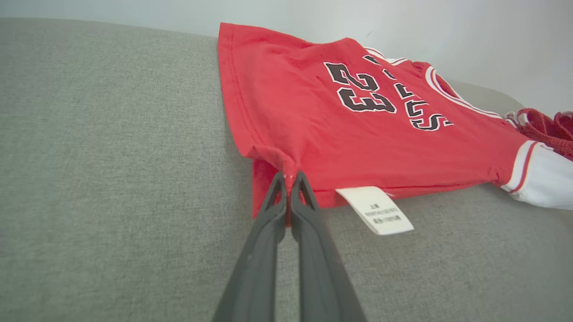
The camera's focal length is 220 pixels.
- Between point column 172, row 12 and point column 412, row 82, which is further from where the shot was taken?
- I think point column 172, row 12.
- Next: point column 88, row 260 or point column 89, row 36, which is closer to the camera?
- point column 88, row 260
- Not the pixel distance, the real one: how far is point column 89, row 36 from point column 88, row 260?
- Best guess: 243 millimeters.
